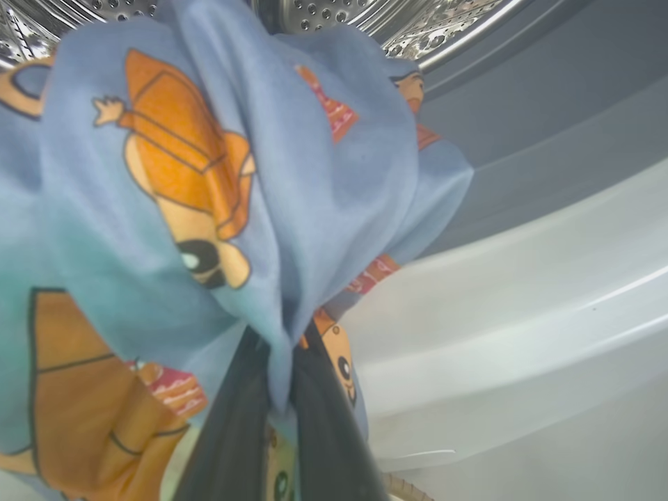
the spot at (x=597, y=469) depth ... 462mm
the spot at (x=618, y=415) depth ... 540mm
the spot at (x=659, y=184) depth ... 113mm
the spot at (x=531, y=248) depth ... 126mm
